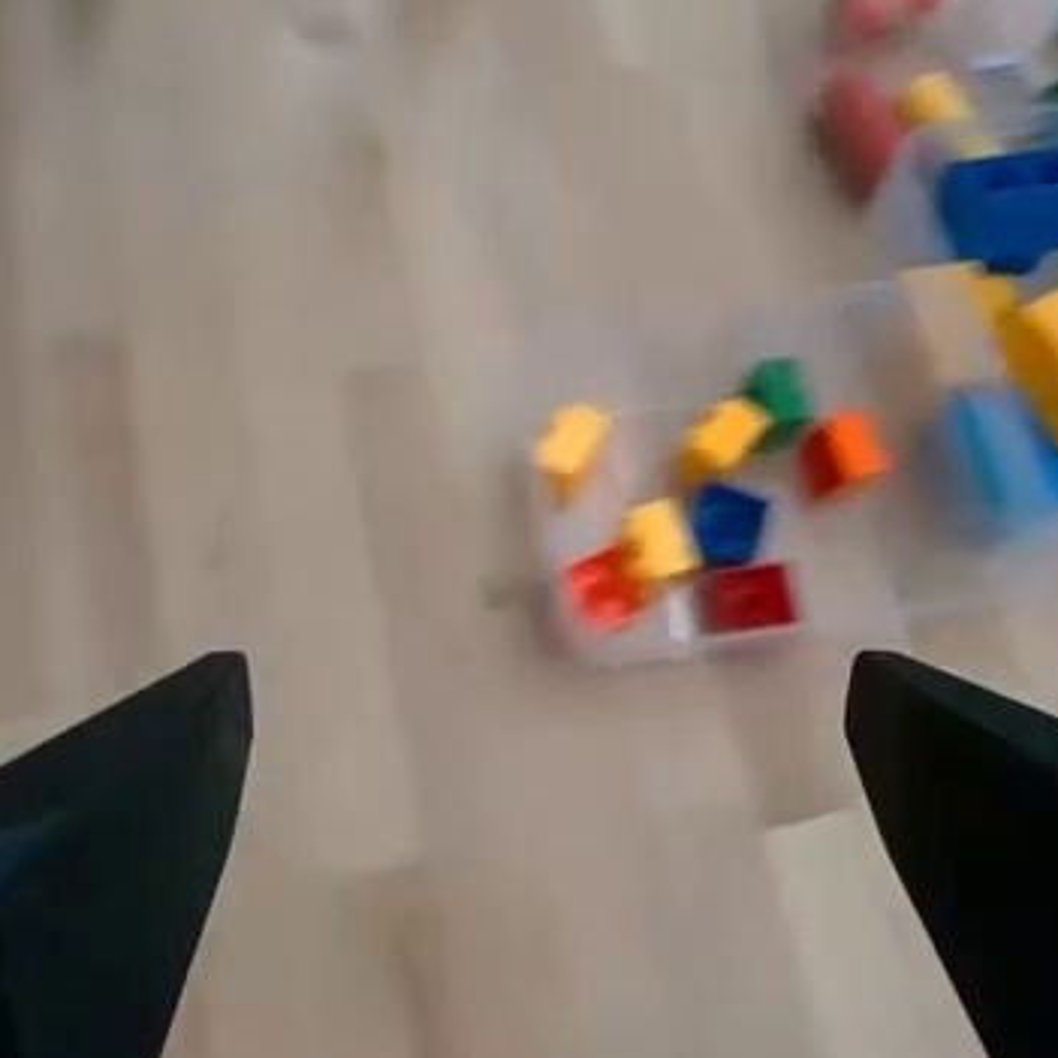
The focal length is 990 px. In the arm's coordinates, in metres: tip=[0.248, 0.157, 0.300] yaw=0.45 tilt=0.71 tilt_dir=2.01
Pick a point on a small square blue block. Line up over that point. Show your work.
Small square blue block: pixel (727, 507)
Where the gripper would land: (491, 839)
Error right in the picture ≈ 0.104 m
Error up in the picture ≈ 0.139 m
Picture right, in the arm's axes = (cos(yaw), sin(yaw)) = (cos(0.45), sin(0.45)) = (0.900, 0.435)
Picture up, in the arm's axes = (-sin(yaw), cos(yaw)) = (-0.435, 0.900)
Move = error right * picture right + error up * picture up = 0.104 * (0.900, 0.435) + 0.139 * (-0.435, 0.900) = (0.033, 0.170) m
Target = tip + move = (0.248, 0.157) + (0.033, 0.170) = (0.281, 0.327) m
Distance to move = sqrt(0.033^2 + 0.170^2) = 0.173 m
Lined up before the move (within 0.02 m)? 0.173 >= 0.02, so no
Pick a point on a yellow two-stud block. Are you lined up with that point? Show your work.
Yellow two-stud block: pixel (580, 423)
Where the gripper would land: (491, 839)
Error right in the picture ≈ 0.038 m
Error up in the picture ≈ 0.174 m
Picture right, in the arm's axes = (cos(yaw), sin(yaw)) = (cos(0.45), sin(0.45)) = (0.900, 0.435)
Picture up, in the arm's axes = (-sin(yaw), cos(yaw)) = (-0.435, 0.900)
Move = error right * picture right + error up * picture up = 0.038 * (0.900, 0.435) + 0.174 * (-0.435, 0.900) = (-0.041, 0.173) m
Target = tip + move = (0.248, 0.157) + (-0.041, 0.173) = (0.207, 0.330) m
Distance to move = sqrt((-0.041)^2 + 0.173^2) = 0.178 m
Lined up (within 0.02 m)? 0.178 >= 0.02, so no
